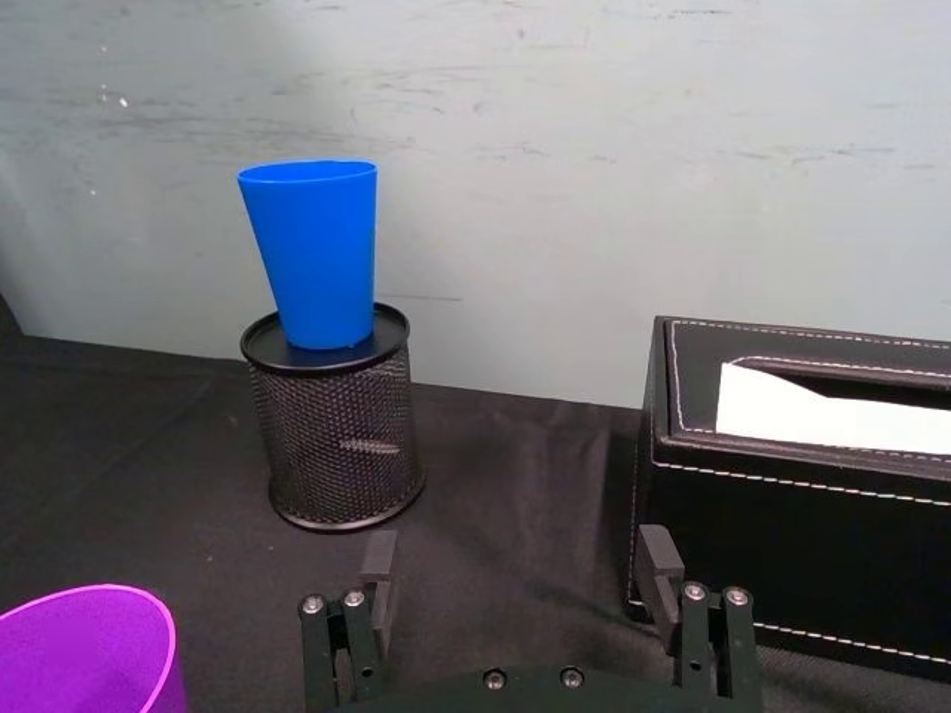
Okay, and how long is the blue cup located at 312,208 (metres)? 0.095 m.
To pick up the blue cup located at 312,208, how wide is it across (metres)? 0.050 m.
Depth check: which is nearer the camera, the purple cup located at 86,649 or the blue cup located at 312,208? The purple cup.
